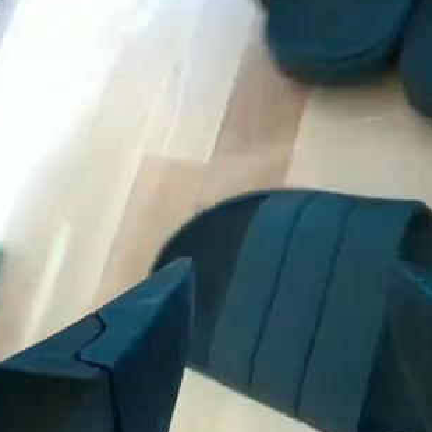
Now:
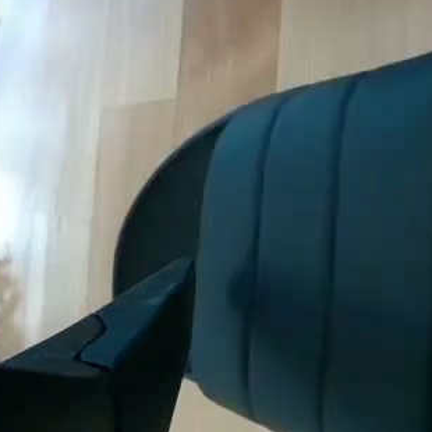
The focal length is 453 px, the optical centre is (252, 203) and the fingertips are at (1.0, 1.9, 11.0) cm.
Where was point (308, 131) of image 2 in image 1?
[319, 226]
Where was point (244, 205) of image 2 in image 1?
[270, 259]
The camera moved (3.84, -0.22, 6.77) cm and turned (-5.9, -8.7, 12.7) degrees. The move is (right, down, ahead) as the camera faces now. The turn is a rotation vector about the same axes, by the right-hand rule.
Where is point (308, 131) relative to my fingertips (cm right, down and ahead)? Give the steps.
Match in image 1: (319, 226)
Lens distortion: small
Corrected for the turn = (319, 226) rotated by (5.9, 8.7, -12.7) degrees = (389, 156)
Shift in x = 389 - 308 = 81 px
Pixels from centre = 389 - 252 = 137 px
Depth = (focal length × move right - pixels from centre × move ahead) / shift = (453 × 3.84 - 137 × 6.77) / 81 = (1739.52 - 927.49) / 81 = 812.03 / 81 = 10.0 cm
Right of the camera = (x - centre x) × depth / focal length = (308 - 252) × 10.0 / 453 = 1.2 cm
Down from the camera = (y - centre y) × depth / focal length = (131 - 203) × 10.0 / 453 = -1.6 cm
Offset = (right, down, depth) - fingertips = (1.2, -1.6, 10.0) - (1.0, 1.9, 11.0) = (0.2, -3.5, -1.0) cm
Would closing now pinch that exact spot? no
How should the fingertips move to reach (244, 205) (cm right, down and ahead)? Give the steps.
Match in image 1: (270, 259)
Lens distortion: small
Corrected for the turn = (270, 259) rotated by (5.9, 8.7, -12.7) degrees = (346, 200)
Shift in x = 346 - 244 = 102 px
Pixels from centre = 346 - 252 = 94 px
Depth = (focal length × move right - pixels from centre × move ahead) / shift = (453 × 3.84 - 94 × 6.77) / 102 = (1739.52 - 636.38) / 102 = 1103.14 / 102 = 10.8 cm
Right of the camera = (x - centre x) × depth / focal length = (244 - 252) × 10.8 / 453 = -0.2 cm
Down from the camera = (y - centre y) × depth / focal length = (205 - 203) × 10.8 / 453 = 0.0 cm
Offset = (right, down, depth) - fingertips = (-0.2, 0.0, 10.8) - (1.0, 1.9, 11.0) = (-1.2, -1.9, -0.2) cm
Would closing now pinch that exact spot? no
